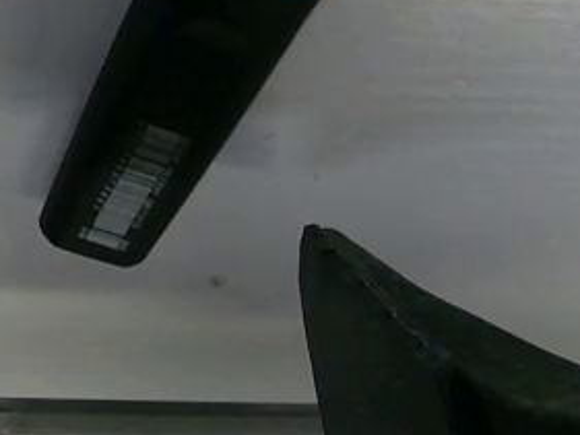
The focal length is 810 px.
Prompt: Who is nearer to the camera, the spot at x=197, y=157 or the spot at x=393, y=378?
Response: the spot at x=393, y=378

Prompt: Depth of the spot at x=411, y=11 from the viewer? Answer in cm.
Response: 14.6 cm

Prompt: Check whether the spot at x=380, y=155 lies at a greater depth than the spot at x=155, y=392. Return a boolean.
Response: false

